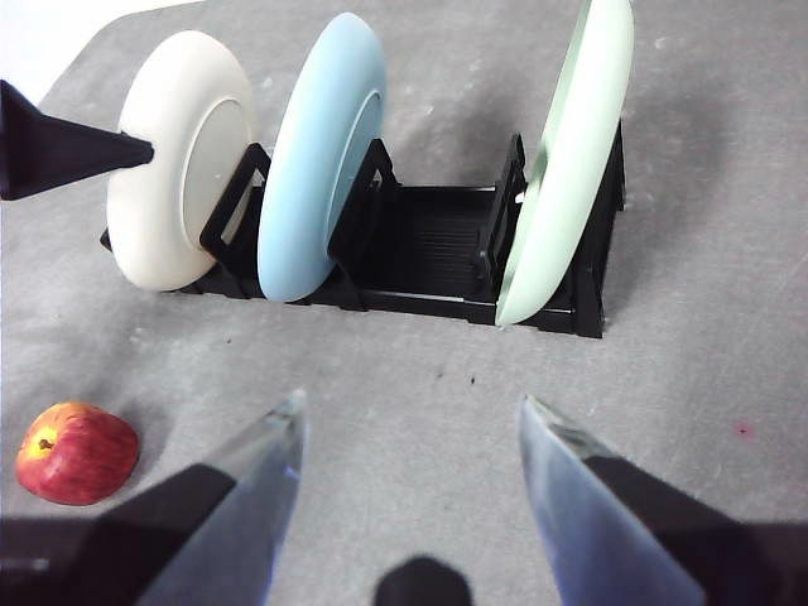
Is the light blue plate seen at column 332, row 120 on the left or right of the gripper as seen in the photo?
[A] left [B] right

A

Quick one: gripper-relative move to the apple, all three components?
[A] 0.23 meters right / 0.17 meters down / 0.21 meters forward [B] 0.23 meters left / 0.17 meters down / 0.21 meters forward [C] 0.23 meters left / 0.17 meters up / 0.21 meters forward [D] 0.23 meters right / 0.17 meters up / 0.21 meters forward

B

From the tips of the fingers, how far forward along the approach axis is the light blue plate?
[A] 0.21 meters [B] 0.14 meters

A

From the hand camera, give the light blue plate's vertical offset from the gripper centerline.
[A] 0.05 meters up [B] 0.05 meters down

A

